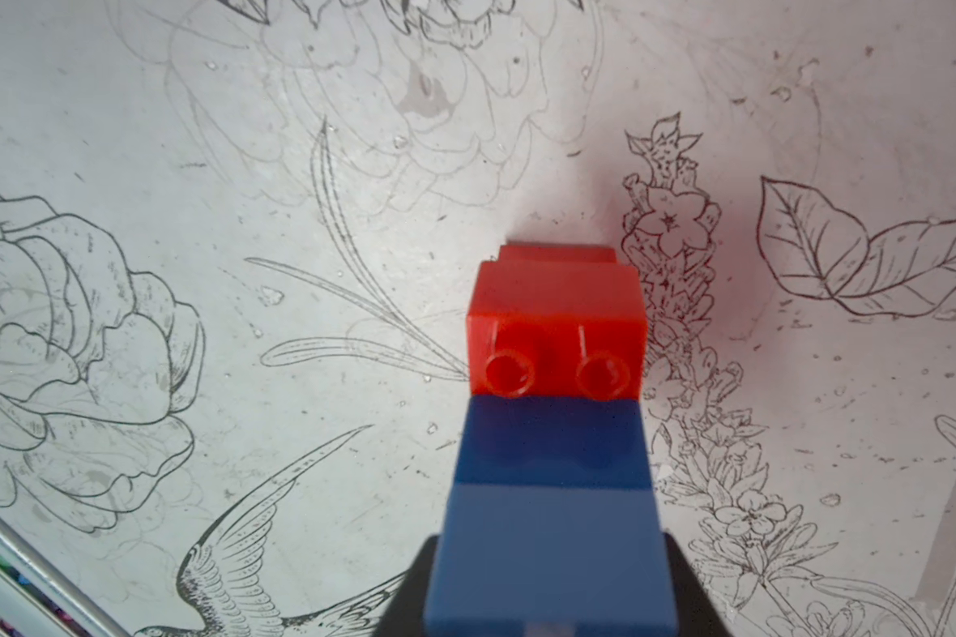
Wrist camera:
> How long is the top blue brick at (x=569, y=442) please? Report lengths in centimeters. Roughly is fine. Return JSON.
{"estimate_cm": 3}
